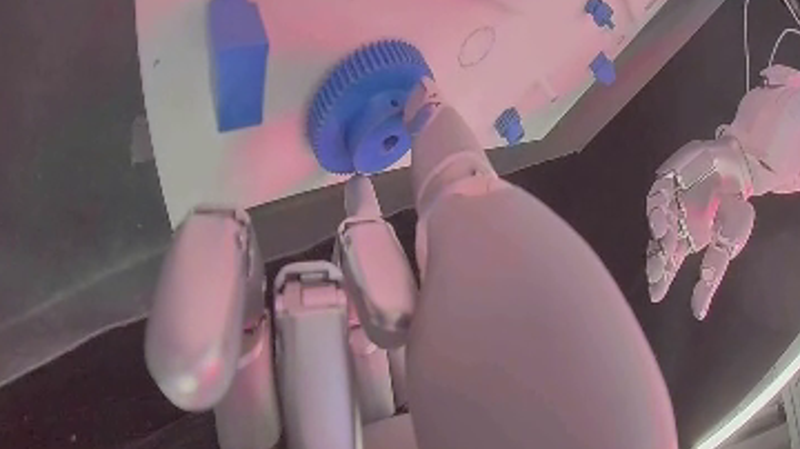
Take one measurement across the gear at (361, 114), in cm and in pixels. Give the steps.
True span ≈ 5.6 cm
Edge pixels: (344, 173), (384, 41)
Apparent span = √((384 − 344)² + (173 − 41)²) = 138 px
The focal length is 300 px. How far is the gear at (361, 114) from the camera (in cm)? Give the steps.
Distance from the camera = focal length × true span / apparent span = 300 × 5.6 / 138 = 12.2 cm
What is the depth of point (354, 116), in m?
0.123
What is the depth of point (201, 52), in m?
0.065
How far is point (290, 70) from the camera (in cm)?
9.7
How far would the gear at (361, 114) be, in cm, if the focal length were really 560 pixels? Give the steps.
Distance from the camera = focal length × true span / apparent span = 560 × 5.6 / 138 = 22.7 cm
